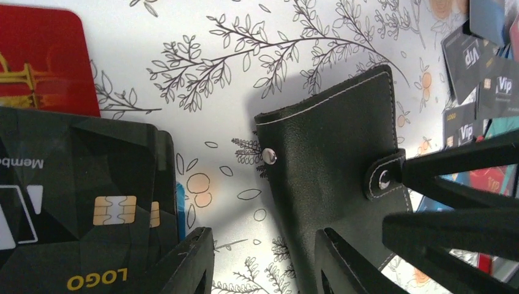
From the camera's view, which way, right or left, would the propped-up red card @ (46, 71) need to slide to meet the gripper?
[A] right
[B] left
A
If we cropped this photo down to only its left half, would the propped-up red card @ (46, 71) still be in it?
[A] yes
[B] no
A
